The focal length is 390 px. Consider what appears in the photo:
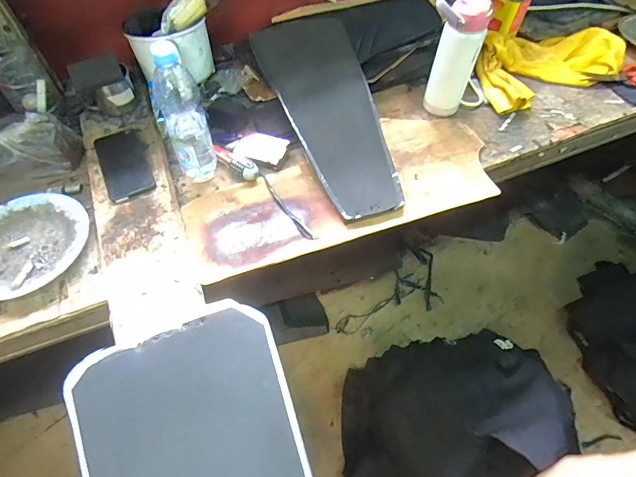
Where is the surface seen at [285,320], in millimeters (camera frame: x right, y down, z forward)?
(-113, 286, 1351)

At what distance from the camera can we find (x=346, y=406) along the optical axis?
1.25 metres

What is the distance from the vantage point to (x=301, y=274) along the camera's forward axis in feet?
4.61

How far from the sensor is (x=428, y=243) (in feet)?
5.07

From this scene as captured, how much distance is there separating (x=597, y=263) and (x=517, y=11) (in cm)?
108.3

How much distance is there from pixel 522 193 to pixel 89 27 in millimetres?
1549

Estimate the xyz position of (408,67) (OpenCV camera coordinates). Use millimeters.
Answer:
(199, -374, 851)

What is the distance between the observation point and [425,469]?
84.0 centimetres

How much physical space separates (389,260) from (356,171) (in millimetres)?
817

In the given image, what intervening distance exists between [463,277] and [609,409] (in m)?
0.58

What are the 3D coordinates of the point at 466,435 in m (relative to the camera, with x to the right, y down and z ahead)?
(0.316, 0.421, 0.839)

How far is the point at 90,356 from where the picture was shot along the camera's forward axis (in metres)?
0.50

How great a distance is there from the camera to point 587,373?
128.2 cm

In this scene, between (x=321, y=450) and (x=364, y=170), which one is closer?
(x=364, y=170)

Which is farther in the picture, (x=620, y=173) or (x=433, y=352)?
(x=620, y=173)

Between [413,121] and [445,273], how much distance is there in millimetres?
836

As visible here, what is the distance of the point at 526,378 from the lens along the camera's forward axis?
865 millimetres

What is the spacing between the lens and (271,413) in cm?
46.4

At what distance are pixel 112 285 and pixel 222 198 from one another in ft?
0.73

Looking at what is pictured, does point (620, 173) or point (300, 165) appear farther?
point (620, 173)

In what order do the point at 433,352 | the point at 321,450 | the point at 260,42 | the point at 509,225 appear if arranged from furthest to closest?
1. the point at 509,225
2. the point at 321,450
3. the point at 433,352
4. the point at 260,42

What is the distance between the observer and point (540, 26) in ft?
3.25

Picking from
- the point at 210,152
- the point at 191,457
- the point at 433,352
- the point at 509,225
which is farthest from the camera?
the point at 509,225
